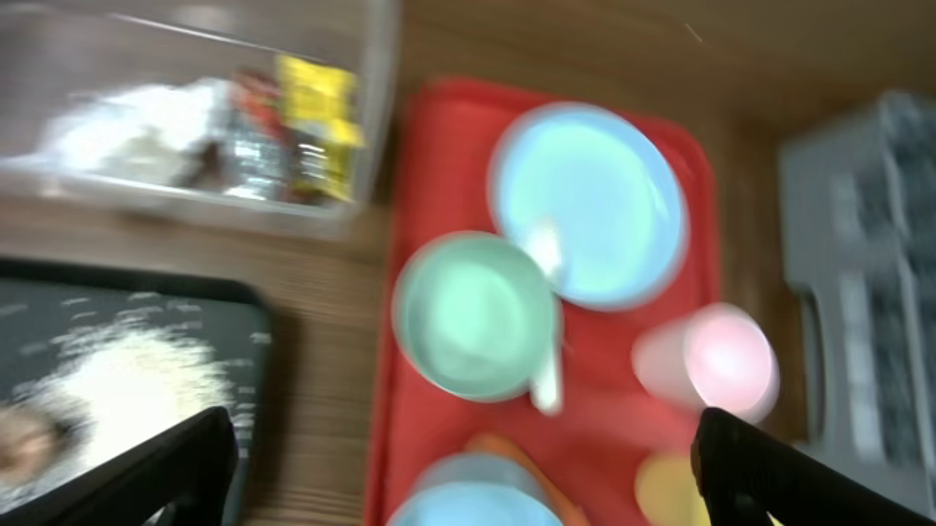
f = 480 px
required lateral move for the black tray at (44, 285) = left
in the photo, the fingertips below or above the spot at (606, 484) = above
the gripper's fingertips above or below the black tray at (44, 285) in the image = below
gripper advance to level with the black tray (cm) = 21.0
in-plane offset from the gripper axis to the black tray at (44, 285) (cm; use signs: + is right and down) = -29.0, 8.2
